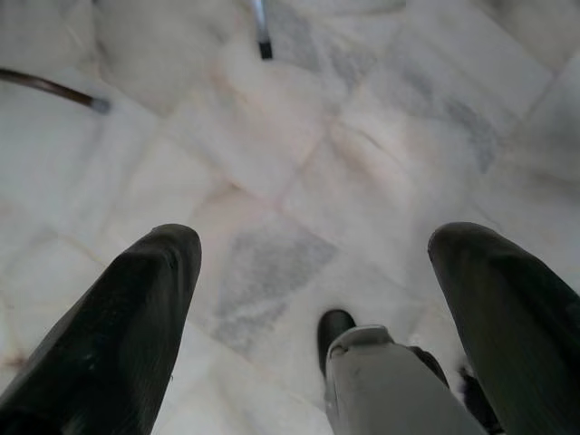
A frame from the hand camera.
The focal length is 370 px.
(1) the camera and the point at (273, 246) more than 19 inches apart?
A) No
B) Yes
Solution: B
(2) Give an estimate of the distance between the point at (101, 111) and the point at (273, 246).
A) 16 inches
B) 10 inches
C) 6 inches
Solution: A
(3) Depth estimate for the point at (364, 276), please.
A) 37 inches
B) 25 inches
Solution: B
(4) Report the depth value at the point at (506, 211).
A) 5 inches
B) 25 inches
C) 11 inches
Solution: B
